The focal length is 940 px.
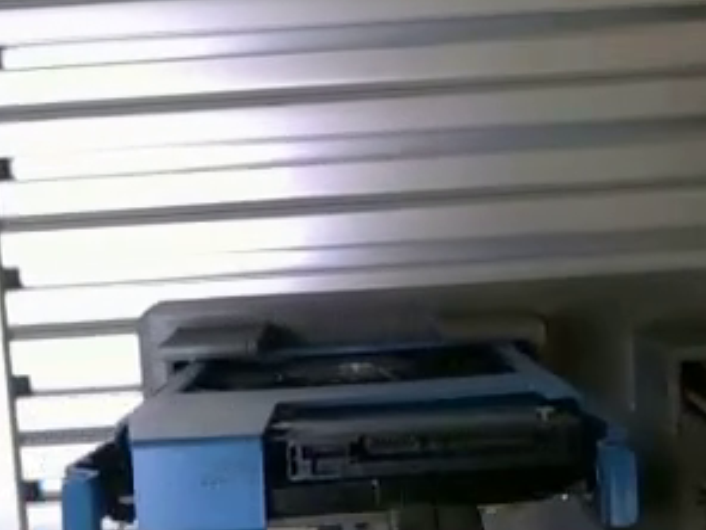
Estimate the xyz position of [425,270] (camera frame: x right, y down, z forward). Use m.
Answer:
(0.027, 0.002, 0.344)

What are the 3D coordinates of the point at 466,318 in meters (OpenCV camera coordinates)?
(0.039, 0.019, 0.323)

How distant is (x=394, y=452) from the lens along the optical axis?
0.630 ft

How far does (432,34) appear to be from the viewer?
338mm

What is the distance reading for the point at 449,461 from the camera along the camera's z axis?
0.192m

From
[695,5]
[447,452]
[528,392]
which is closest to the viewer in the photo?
[447,452]

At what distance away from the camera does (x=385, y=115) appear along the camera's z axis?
1.115 feet

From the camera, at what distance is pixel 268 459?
0.191 meters

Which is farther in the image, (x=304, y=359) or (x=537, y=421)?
(x=304, y=359)

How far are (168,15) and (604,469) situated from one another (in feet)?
0.765

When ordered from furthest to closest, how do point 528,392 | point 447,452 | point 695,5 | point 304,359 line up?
point 695,5, point 304,359, point 528,392, point 447,452

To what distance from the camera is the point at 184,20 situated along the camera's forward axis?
33.9 cm

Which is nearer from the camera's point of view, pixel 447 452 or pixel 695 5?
pixel 447 452

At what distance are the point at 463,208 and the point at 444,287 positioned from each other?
0.030 m

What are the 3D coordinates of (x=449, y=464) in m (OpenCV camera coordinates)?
(0.020, 0.041, 0.192)

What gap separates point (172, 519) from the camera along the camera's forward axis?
0.609 ft

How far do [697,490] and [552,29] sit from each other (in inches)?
6.65

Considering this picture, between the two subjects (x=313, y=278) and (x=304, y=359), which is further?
(x=313, y=278)

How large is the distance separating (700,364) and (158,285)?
0.191 metres

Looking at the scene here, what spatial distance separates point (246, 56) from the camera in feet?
1.112

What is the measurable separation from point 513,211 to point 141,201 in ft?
0.445

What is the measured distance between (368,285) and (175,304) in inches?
2.78

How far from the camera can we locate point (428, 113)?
34.0 cm
